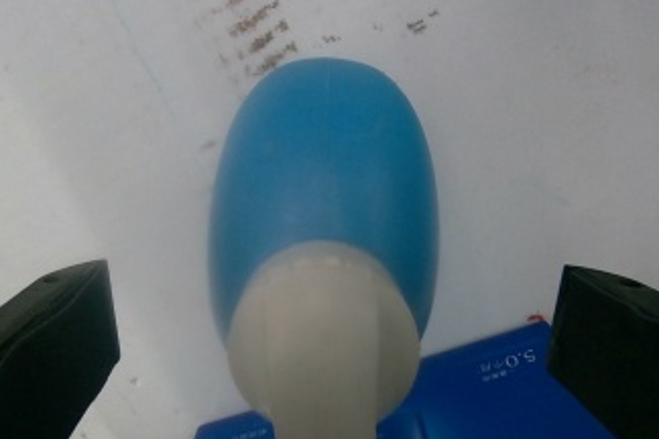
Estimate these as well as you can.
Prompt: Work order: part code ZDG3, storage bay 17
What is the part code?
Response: The part code is ZDG3.

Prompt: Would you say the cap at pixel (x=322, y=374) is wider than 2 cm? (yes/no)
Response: yes

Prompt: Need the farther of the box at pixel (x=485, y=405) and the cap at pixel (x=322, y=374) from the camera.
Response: The box is further away.

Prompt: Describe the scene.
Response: A blue, rounded object with a cream-coloured cap or spout is seen from above on a scuffed white surface. A dark blue item with white printing lies at the bottom of the view. Two black gripper fingers reach in from the left and right edges.

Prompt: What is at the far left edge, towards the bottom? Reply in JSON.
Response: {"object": "black gripper finger"}

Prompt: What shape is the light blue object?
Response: It is a rounded oval.

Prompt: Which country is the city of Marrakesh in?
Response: Marrakesh is in Morocco.

